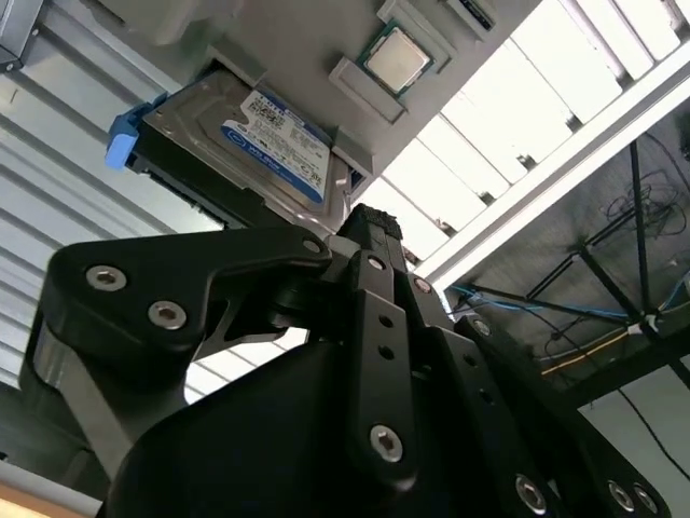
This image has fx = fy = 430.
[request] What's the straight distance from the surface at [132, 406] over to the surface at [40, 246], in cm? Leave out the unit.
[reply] 39.0
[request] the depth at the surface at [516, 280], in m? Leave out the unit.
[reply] 1.396
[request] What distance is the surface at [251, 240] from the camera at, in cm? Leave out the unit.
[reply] 10.2
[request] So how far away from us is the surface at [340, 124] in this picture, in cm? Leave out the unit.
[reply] 30.2
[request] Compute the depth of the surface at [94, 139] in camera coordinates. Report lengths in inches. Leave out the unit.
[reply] 12.7
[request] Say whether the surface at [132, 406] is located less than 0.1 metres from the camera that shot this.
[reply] yes
